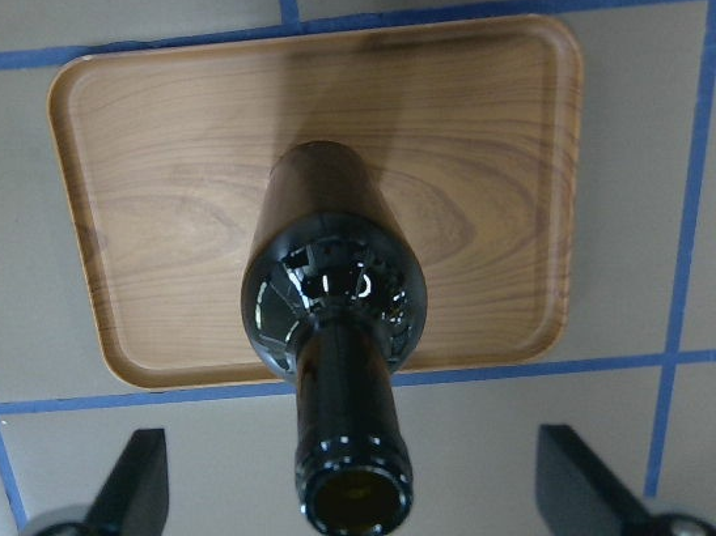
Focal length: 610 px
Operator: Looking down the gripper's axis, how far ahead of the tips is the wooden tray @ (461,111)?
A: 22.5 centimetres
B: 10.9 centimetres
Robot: A
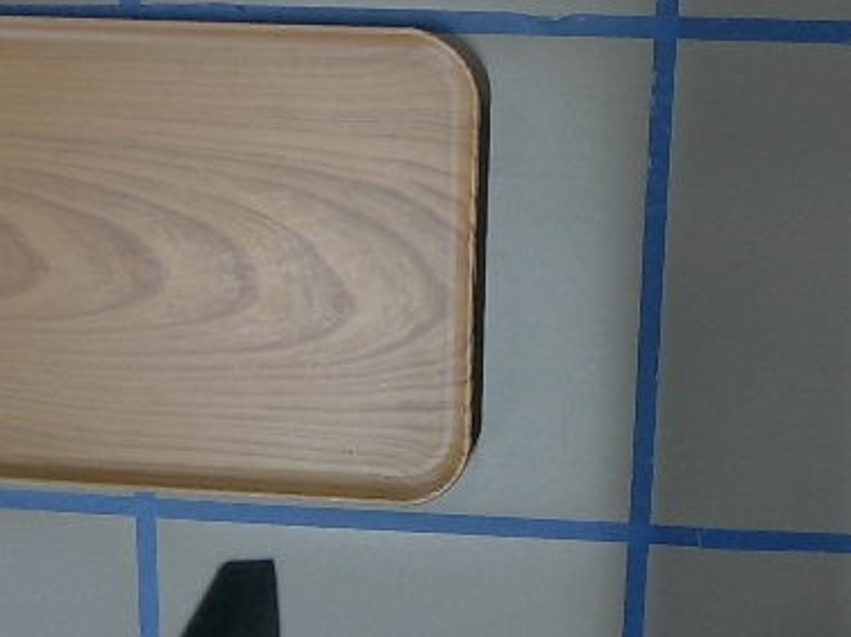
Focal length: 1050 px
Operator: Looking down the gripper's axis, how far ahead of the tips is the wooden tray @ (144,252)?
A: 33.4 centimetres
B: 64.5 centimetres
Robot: A
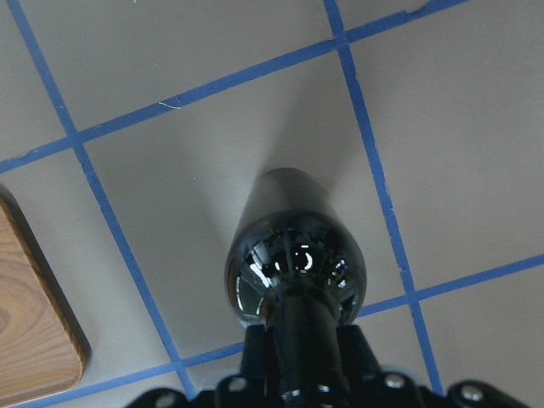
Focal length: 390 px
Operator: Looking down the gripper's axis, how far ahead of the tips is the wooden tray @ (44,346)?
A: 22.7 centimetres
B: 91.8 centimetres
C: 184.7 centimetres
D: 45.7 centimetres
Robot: A
